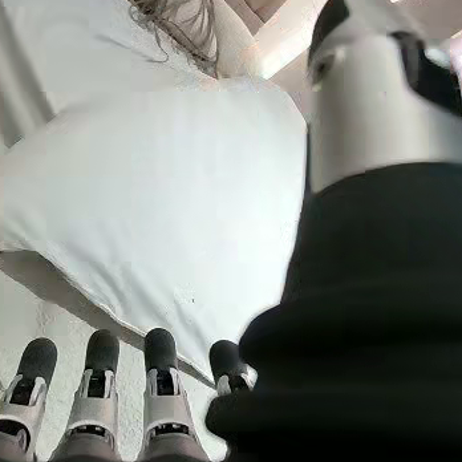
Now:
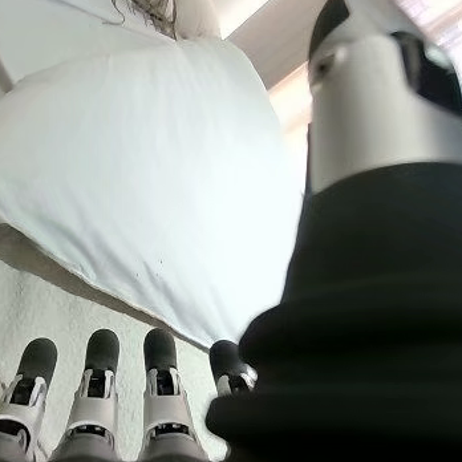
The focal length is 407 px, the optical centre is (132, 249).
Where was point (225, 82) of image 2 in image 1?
[267, 123]
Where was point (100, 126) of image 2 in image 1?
[134, 152]
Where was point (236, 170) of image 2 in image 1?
[275, 205]
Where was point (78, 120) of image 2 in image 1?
[114, 144]
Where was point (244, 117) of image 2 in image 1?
[287, 157]
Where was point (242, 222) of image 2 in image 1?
[277, 255]
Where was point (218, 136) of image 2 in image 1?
[256, 171]
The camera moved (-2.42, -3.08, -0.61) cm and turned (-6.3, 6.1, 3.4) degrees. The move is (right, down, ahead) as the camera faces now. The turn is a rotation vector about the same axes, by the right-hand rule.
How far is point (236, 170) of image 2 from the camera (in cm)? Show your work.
In image 1: (275, 205)
Lens distortion: small
Corrected for the turn = (275, 205) rotated by (6.3, -6.1, -3.4) degrees = (226, 154)
Parallax in y = 154 − 170 = -16 px
Pixels from centre = 154 − 249 = -95 px
Depth = (focal length × move down − pixels from centre × move ahead) / parallax = (407 × (-3.08) − (-95) × (-0.61)) / (-16) = (-1253.56 − 57.95) / (-16) = -1311.51 / (-16) = 82.0 cm
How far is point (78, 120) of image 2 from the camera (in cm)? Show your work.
In image 1: (114, 144)
Lens distortion: small
Corrected for the turn = (114, 144) rotated by (6.3, -6.1, -3.4) degrees = (61, 96)
Parallax in y = 96 − 120 = -24 px
Pixels from centre = 96 − 249 = -153 px
Depth = (focal length × move down − pixels from centre × move ahead) / parallax = (407 × (-3.08) − (-153) × (-0.61)) / (-24) = (-1253.56 − 93.33) / (-24) = -1346.89 / (-24) = 56.1 cm
